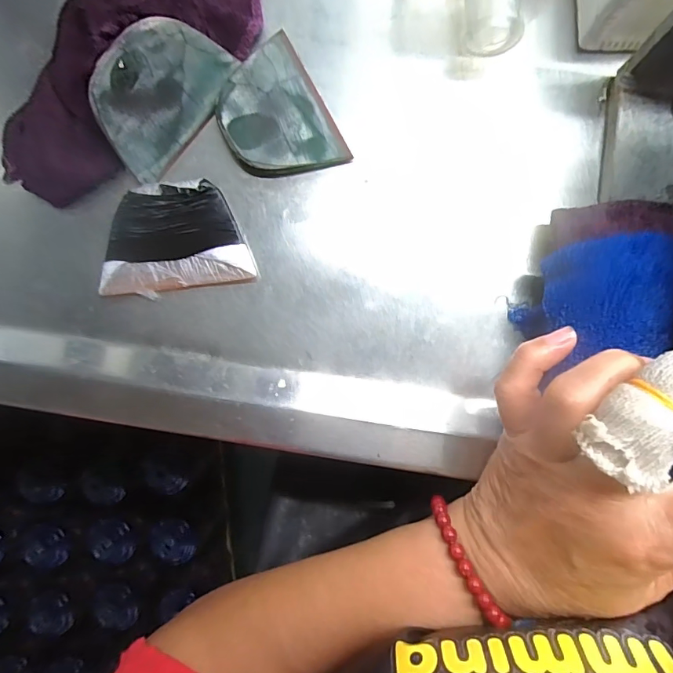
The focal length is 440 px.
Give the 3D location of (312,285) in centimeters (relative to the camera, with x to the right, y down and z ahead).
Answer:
(-1.4, -2.9, 25.2)

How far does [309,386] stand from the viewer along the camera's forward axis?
25.5 cm

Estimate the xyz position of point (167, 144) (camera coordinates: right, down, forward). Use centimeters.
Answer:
(-9.8, -11.1, 25.7)

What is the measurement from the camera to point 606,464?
150 millimetres

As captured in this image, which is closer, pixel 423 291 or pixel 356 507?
pixel 423 291

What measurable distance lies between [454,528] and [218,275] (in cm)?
18.4

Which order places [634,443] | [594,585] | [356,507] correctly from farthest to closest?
1. [356,507]
2. [594,585]
3. [634,443]

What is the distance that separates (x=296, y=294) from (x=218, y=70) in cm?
13.5

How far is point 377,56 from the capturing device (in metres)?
0.264

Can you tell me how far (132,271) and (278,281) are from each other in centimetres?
8.2

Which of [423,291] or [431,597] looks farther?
[423,291]

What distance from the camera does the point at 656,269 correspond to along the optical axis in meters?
0.200

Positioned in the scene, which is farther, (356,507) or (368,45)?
(356,507)

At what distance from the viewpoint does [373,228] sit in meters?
0.258

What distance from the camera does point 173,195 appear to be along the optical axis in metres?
0.252

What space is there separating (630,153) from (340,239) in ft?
0.542

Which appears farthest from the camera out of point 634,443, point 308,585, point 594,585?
point 308,585

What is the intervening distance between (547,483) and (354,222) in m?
0.166

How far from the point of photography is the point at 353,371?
0.251 metres

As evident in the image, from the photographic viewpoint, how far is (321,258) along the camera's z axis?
0.254 metres

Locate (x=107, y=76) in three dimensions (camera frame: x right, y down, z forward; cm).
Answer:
(-12.1, -13.8, 23.6)

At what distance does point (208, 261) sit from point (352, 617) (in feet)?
0.664

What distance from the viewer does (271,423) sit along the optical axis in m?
0.246
